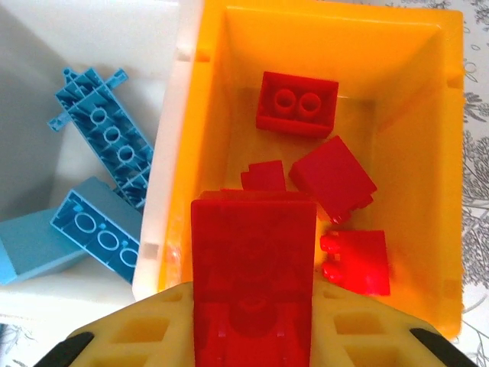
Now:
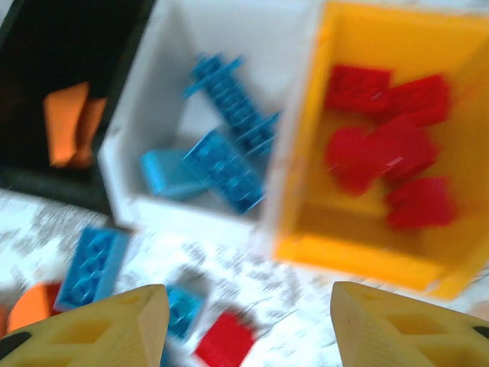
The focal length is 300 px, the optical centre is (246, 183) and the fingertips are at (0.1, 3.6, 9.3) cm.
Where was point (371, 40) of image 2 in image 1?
[277, 44]
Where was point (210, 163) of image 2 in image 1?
[88, 225]
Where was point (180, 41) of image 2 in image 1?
[31, 57]
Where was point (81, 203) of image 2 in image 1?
out of view
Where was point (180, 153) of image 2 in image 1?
[51, 212]
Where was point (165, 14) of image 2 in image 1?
out of view
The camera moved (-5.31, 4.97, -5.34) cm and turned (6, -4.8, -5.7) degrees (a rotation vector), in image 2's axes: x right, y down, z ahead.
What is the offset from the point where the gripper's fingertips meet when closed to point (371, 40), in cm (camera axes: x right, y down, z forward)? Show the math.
In image 1: (277, 44)
Lens distortion: small
With the camera's turn undone = (277, 44) rotated by (-6, 4.8, 5.7) degrees = (313, 84)
Shift in x = 313 - 371 = -58 px
Pixels from centre = 313 - 246 = 67 px
Depth = (focal length * move right - pixels from centre * move ahead) / shift = (300 * (-5.31) - 67 * (-5.34)) / (-58) = (-1593 - (-357.78)) / (-58) = -1235.22 / (-58) = 21.3 cm
Right of the camera ~ 9.0 cm
Down from the camera ~ -10.2 cm
From the fingertips = (right, down, depth) - fingertips = (9.0, -10.2, 21.3) - (0.1, 3.6, 9.3) = (8.9, -13.8, 12.0) cm
Between the fingers? no
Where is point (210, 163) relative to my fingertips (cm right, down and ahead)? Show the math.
In image 1: (88, 225)
Lens distortion: small
With the camera's turn undone = (88, 225) rotated by (-6, 4.8, 5.7) degrees = (112, 241)
Shift in x = 112 - 210 = -98 px
Pixels from centre = 112 - 246 = -134 px
Depth = (focal length * move right - pixels from centre * move ahead) / shift = (300 * (-5.31) - (-134) * (-5.34)) / (-98) = (-1593 - 715.56) / (-98) = -2308.56 / (-98) = 23.6 cm
Right of the camera = (x - centre x) * depth / focal length = (210 - 246) * 23.6 / 300 = -2.8 cm
Down from the camera = (y - centre y) * depth / focal length = (163 - 183) * 23.6 / 300 = -1.6 cm
From the fingertips = (right, down, depth) - fingertips = (-2.8, -1.6, 23.6) - (0.1, 3.6, 9.3) = (-2.9, -5.2, 14.3) cm
Between the fingers? no
